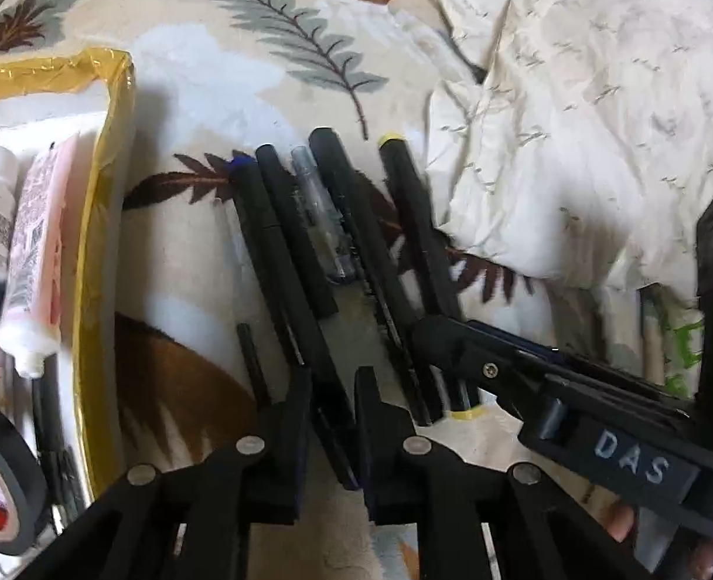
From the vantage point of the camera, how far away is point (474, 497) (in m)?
0.070

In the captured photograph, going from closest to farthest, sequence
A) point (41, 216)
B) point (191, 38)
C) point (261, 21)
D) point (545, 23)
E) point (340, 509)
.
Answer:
point (41, 216) < point (340, 509) < point (191, 38) < point (261, 21) < point (545, 23)

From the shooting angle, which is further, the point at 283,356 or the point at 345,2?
the point at 345,2

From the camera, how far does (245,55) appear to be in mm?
169

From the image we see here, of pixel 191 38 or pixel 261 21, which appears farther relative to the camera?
pixel 261 21

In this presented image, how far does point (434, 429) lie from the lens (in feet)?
0.514

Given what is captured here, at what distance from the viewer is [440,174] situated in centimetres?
18.6

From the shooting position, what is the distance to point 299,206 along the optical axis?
158mm

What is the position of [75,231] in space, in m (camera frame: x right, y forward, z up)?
(-0.110, 0.109, 0.022)

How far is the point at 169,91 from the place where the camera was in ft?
0.482

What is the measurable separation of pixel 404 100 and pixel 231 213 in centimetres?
13.1

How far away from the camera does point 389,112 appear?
0.636 ft

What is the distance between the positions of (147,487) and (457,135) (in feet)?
0.689

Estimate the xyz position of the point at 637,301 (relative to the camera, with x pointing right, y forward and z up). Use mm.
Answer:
(256, 255, -12)

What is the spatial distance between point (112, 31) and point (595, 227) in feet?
1.052

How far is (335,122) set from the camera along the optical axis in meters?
0.179

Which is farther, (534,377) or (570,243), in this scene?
(570,243)

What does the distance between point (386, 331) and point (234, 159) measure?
0.105 meters

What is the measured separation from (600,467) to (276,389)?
11.6 cm

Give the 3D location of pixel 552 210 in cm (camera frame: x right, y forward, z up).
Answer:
(11.2, 18.1, 4.4)

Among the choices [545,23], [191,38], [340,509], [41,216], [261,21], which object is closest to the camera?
[41,216]

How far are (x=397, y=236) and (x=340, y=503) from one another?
4.94 inches

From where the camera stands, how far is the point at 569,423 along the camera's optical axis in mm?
79
